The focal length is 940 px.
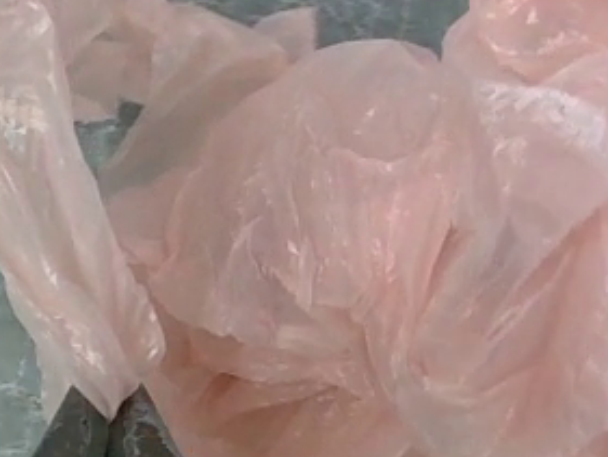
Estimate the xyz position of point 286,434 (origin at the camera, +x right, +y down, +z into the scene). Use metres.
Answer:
(-0.003, 0.037, 0.170)

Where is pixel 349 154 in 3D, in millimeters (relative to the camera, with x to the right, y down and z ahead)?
(7, -12, 164)

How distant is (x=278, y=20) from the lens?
0.25 metres

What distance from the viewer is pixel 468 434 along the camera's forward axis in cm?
16.3

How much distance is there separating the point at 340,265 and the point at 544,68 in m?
0.05

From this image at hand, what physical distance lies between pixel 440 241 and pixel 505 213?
0.01 m

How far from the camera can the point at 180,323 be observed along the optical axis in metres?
0.16

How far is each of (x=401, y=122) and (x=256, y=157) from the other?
0.98 inches

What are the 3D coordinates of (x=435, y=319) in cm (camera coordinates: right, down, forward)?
(2.1, 1.5, 16.1)

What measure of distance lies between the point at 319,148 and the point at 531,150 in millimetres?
34

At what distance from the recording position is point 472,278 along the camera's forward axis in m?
0.16

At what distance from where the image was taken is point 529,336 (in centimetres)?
16.4

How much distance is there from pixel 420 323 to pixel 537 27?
0.181 ft

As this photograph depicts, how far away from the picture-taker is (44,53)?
134 millimetres

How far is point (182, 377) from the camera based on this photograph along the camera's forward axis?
0.532 feet

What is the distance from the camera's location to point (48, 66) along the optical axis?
13.2 centimetres

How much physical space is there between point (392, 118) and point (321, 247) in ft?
0.09

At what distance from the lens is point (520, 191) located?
0.16 m
